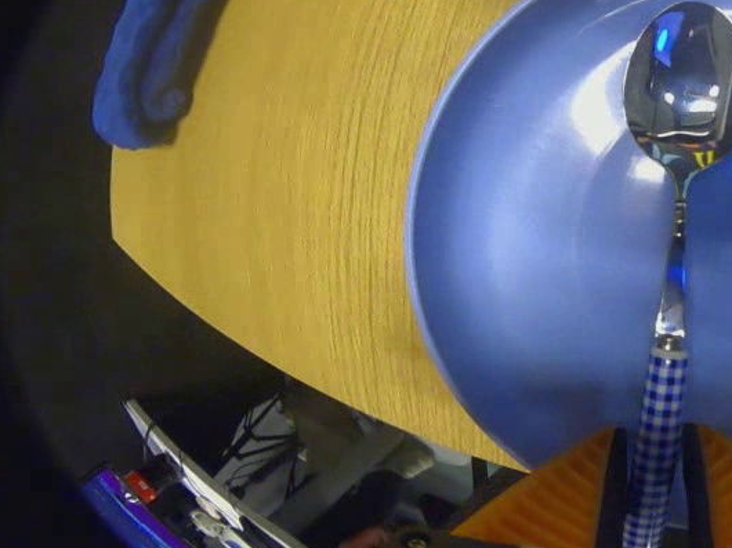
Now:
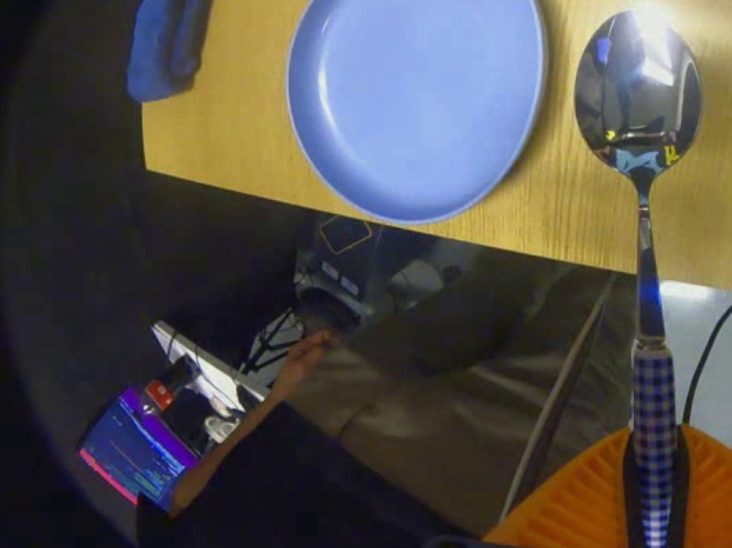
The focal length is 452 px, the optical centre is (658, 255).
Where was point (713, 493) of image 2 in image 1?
on the gripper
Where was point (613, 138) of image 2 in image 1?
moved
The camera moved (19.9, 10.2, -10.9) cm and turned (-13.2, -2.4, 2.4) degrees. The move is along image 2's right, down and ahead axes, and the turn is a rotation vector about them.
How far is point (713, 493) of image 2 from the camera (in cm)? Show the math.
Same point in image 1: it moves with the camera, so can't triangulate
Depth ≈ 9.5 cm
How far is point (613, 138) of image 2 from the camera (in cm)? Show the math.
Same point in image 1: it moved, so can't triangulate
Depth ≈ 16.6 cm
